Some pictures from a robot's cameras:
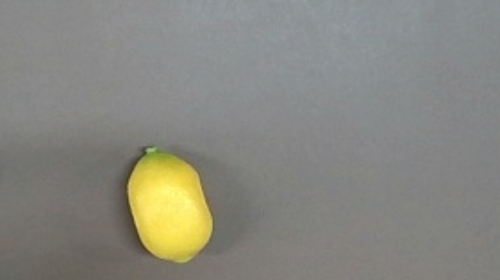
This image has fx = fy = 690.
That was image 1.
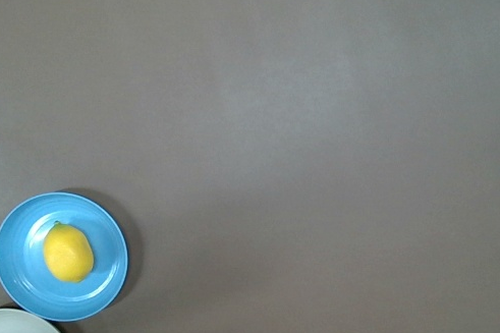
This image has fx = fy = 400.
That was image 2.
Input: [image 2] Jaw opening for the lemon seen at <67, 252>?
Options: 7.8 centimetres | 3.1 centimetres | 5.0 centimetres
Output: 7.8 centimetres
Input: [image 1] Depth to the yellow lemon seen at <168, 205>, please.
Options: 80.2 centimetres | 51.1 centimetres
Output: 51.1 centimetres
